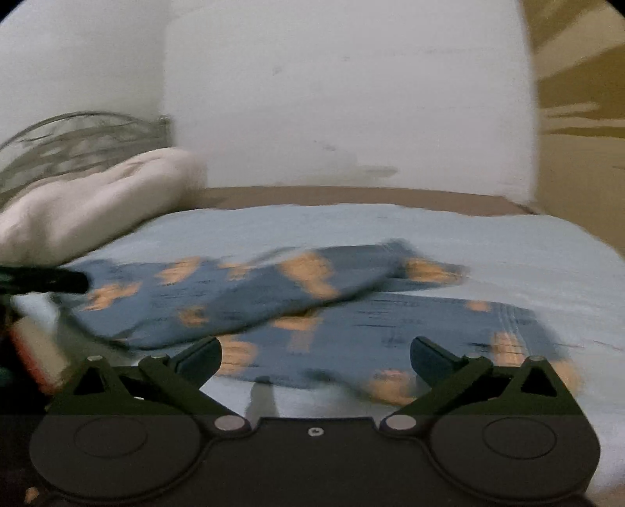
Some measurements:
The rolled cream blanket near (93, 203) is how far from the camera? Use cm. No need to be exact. Roughly 59 centimeters
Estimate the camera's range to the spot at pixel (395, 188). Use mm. Roughly 1384 millimeters
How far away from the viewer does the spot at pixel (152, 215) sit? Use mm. Roughly 840 millimeters
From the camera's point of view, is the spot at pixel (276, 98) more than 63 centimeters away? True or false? True
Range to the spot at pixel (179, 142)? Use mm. Roughly 1774 millimeters
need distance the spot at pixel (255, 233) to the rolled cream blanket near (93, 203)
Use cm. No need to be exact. Roughly 47 centimeters
